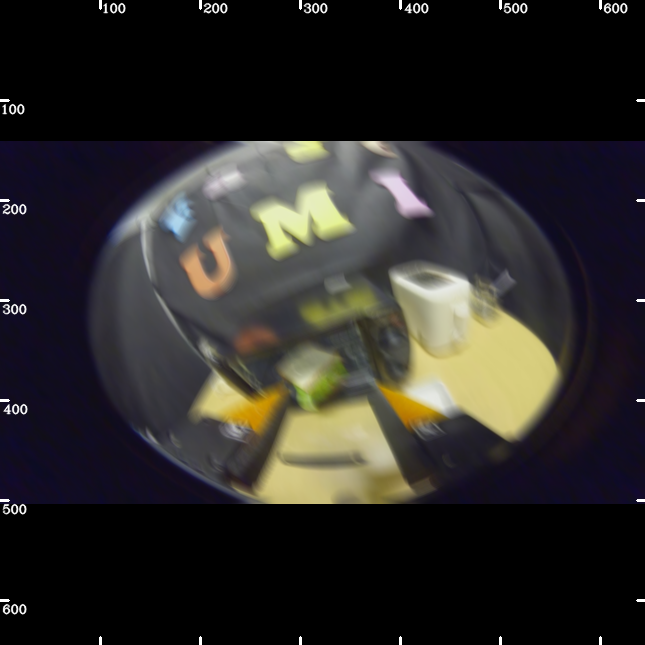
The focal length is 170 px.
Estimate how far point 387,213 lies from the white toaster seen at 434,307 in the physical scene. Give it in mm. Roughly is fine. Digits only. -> 523
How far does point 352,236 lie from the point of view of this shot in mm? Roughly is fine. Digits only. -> 538
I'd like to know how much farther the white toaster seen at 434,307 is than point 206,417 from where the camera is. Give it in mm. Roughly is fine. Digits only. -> 198
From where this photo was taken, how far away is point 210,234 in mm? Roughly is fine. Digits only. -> 509
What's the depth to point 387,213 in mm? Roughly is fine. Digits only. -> 466
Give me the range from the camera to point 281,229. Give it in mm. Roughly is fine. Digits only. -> 548
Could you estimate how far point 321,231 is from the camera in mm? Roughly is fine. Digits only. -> 548
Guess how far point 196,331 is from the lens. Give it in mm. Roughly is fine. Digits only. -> 778
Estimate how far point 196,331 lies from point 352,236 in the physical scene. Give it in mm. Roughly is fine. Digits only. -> 1042
